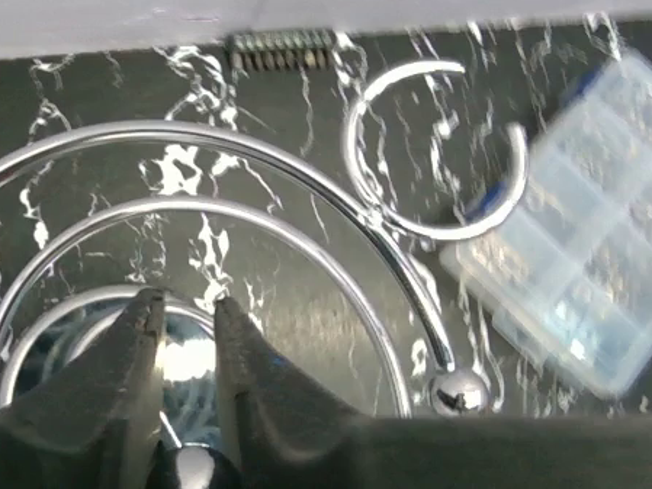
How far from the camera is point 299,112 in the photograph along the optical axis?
1.438 feet

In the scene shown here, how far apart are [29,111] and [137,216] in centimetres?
9.9

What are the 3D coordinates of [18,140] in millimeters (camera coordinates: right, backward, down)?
(-196, -372, -67)

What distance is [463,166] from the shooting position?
471 millimetres

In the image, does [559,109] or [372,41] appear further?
[559,109]

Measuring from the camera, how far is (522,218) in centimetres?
42.8

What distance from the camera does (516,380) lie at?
0.453m

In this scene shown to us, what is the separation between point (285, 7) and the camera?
0.408 m

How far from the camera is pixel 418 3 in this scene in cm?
44.6

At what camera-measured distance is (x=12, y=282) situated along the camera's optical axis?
1.168ft

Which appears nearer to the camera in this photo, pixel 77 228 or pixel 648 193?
pixel 77 228

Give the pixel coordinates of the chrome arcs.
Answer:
(169, 129)

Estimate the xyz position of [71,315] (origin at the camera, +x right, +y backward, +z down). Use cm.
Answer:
(-15.4, -36.1, 4.4)

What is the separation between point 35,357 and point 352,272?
8.25 inches

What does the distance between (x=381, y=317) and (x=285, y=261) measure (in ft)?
0.240

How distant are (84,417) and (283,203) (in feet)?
1.157

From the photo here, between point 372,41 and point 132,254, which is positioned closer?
point 132,254

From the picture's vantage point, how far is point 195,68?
1.376ft
